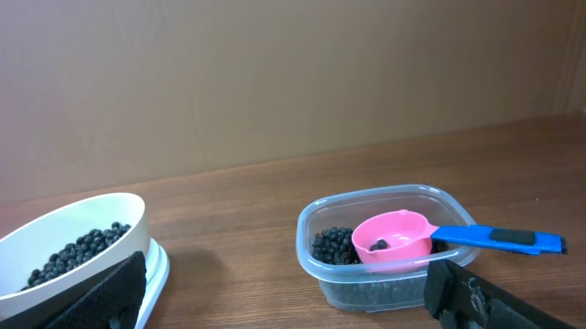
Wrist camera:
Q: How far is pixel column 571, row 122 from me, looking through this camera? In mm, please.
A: 548
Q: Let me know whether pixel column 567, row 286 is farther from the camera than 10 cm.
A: yes
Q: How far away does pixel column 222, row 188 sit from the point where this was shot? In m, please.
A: 0.564
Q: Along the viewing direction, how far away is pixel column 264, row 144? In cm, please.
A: 63.0
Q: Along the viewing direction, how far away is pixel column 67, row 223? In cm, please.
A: 37.5
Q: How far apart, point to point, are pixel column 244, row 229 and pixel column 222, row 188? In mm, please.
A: 152
